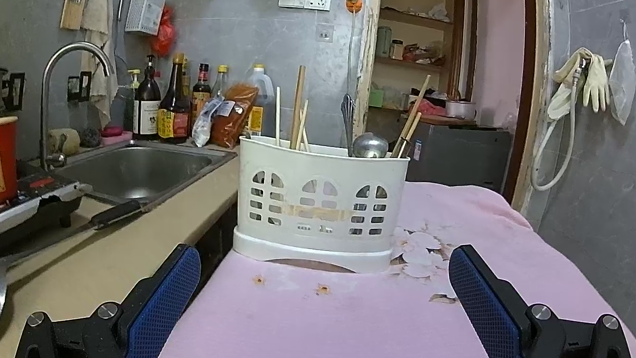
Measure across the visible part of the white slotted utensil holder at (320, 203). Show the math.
Physical span ≈ 17.8 cm
Opposite edges: (238, 191), (399, 216)
Span in pixels = √((399 - 238)² + (216 - 191)²) = 163 px
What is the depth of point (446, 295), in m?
0.265
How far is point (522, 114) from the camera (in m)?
1.012
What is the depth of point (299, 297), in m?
0.255
